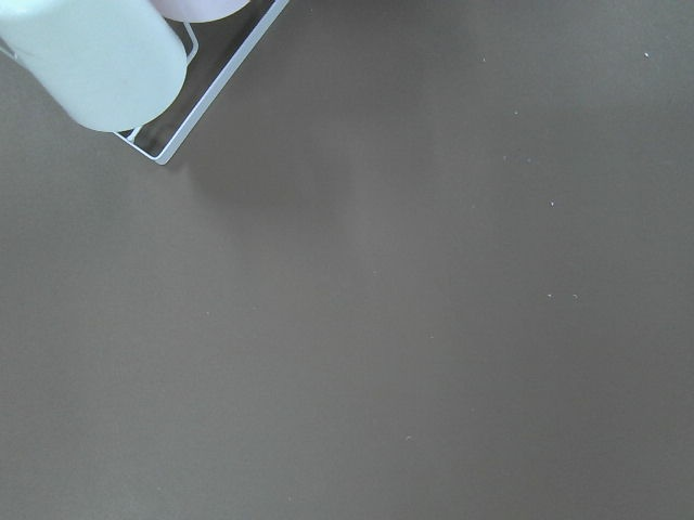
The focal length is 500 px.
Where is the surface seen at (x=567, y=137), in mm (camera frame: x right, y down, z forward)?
(158, -90, 361)

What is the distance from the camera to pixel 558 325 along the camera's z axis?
0.352 meters

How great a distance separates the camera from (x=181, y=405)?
352 mm

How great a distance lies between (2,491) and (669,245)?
1.636ft

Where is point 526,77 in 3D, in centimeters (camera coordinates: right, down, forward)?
(12.9, -13.4, 36.4)

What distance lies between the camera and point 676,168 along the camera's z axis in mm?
358

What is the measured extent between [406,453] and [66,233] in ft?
0.938

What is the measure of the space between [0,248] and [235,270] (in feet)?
0.560

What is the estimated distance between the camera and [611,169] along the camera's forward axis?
359 mm

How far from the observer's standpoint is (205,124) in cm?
36.5

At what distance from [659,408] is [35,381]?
0.436 metres

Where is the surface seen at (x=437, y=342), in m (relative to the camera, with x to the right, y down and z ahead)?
(0.063, 0.056, 0.353)

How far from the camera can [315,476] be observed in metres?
0.348

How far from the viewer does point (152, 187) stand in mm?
362

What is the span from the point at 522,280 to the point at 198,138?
0.826 feet

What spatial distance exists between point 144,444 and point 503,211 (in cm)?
30.0

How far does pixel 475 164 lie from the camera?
36.0 centimetres

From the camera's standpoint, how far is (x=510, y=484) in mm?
345
